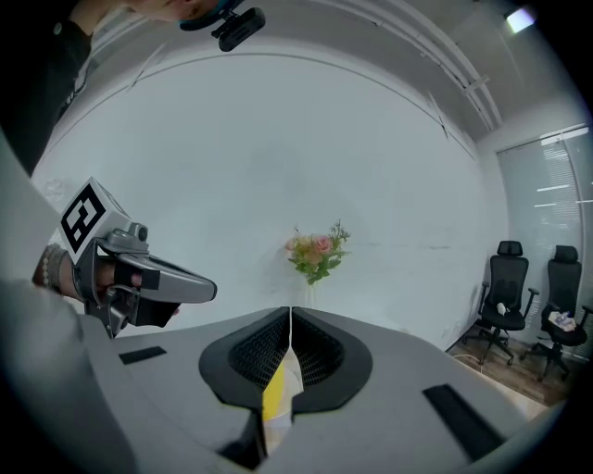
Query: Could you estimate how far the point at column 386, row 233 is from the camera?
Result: 53.5 centimeters
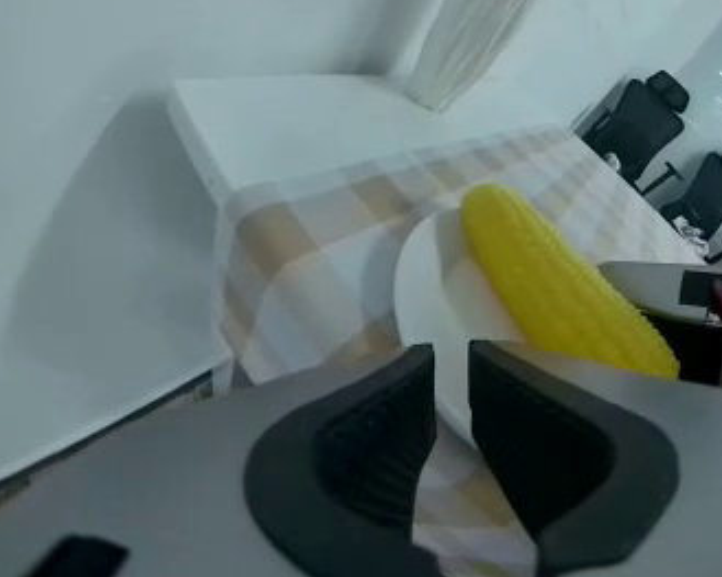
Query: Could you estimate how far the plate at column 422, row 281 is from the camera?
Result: 16.2 centimeters
